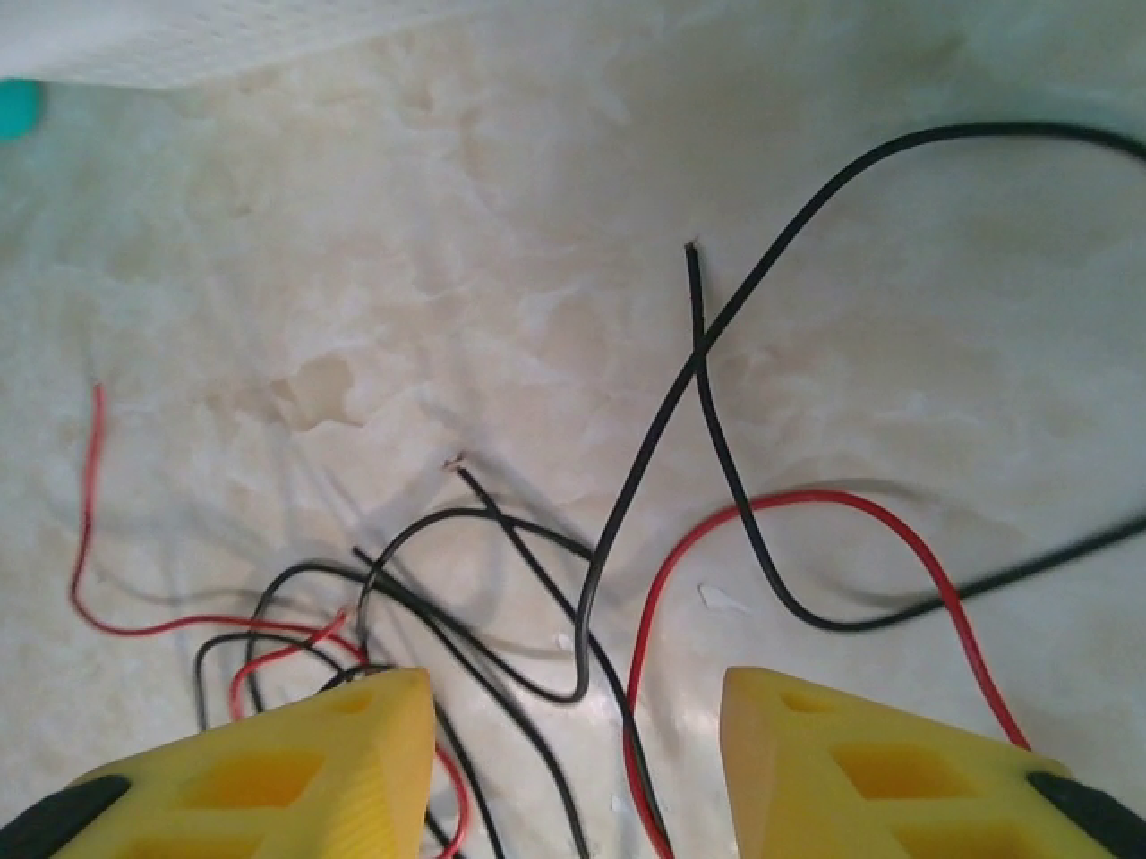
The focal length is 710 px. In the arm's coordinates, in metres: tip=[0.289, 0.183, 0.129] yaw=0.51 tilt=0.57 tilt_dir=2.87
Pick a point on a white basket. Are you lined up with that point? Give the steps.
White basket: pixel (117, 43)
Spot straight below the gripper: (746, 538)
Error right in the picture ≈ -0.114 m
Error up in the picture ≈ 0.116 m
Picture right, in the arm's axes = (cos(yaw), sin(yaw)) = (cos(0.51), sin(0.51)) = (0.873, 0.488)
Picture up, in the arm's axes = (-sin(yaw), cos(yaw)) = (-0.488, 0.873)
Move = error right × picture right + error up × picture up = -0.114 × (0.873, 0.488) + 0.116 × (-0.488, 0.873) = (-0.156, 0.046) m
Target = tip + move = (0.289, 0.183) + (-0.156, 0.046) = (0.133, 0.229) m
Distance to move = √((-0.156)² + 0.046²) = 0.163 m
Lined up (within 0.02 m)? 0.163 ≥ 0.02, so no
